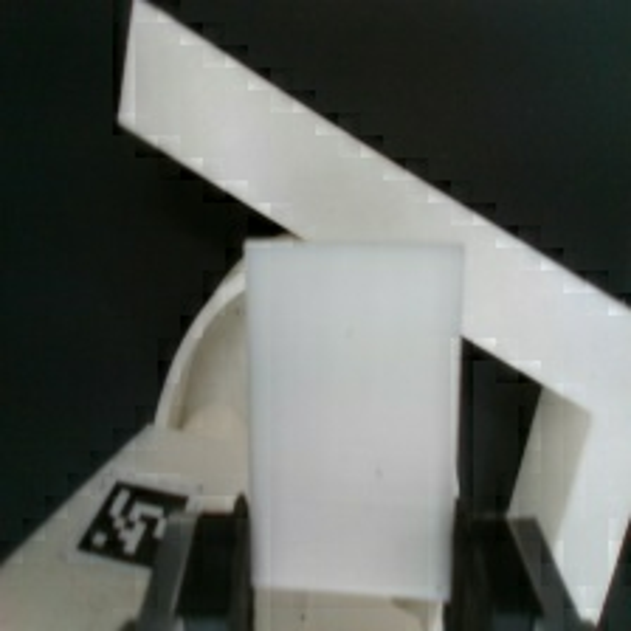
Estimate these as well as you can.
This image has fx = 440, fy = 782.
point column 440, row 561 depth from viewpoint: 8.7 centimetres
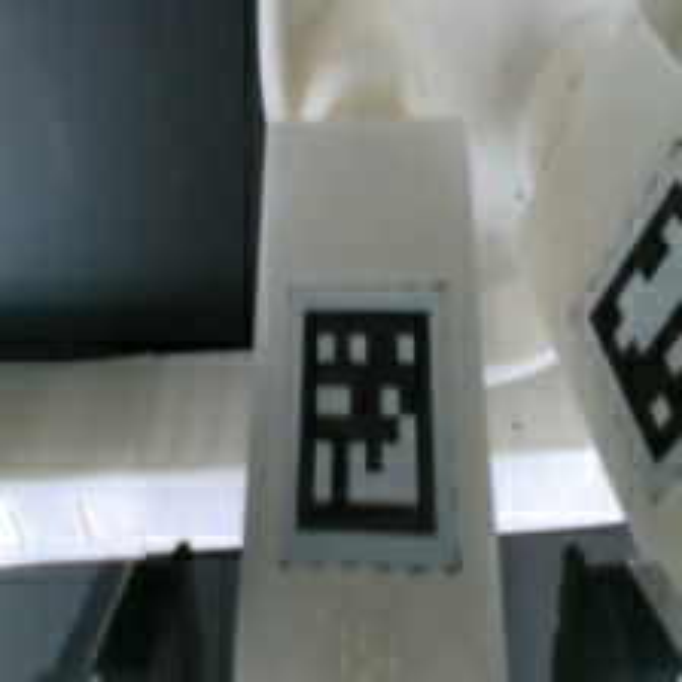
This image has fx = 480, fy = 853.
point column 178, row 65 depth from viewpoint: 12.7 centimetres
